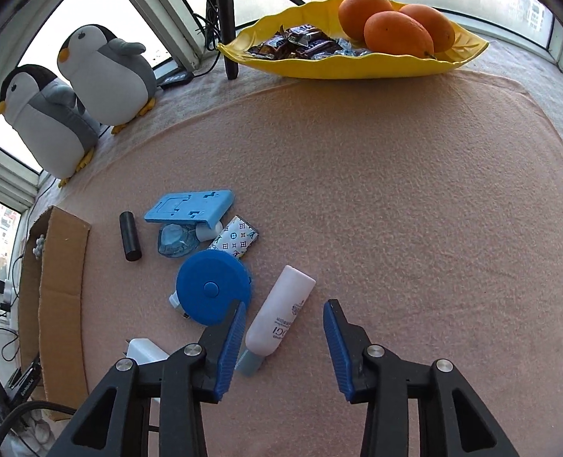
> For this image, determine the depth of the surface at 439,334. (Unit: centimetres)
About 10.8 centimetres
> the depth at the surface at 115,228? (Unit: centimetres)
About 21.9 centimetres
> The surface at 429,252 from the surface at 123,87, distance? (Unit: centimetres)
About 41.9 centimetres
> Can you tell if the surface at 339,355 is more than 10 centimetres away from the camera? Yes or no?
No
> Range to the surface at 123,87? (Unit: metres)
About 0.248 metres
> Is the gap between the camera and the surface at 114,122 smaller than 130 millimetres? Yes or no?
No
